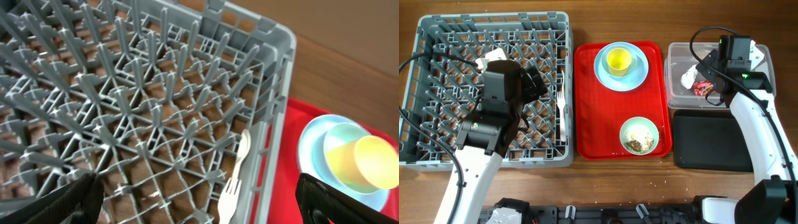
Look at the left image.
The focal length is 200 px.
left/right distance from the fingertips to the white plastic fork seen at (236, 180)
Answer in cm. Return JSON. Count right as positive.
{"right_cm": 5.3}
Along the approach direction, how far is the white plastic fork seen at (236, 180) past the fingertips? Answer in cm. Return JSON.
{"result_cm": 15.1}
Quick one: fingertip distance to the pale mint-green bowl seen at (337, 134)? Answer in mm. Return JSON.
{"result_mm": 369}
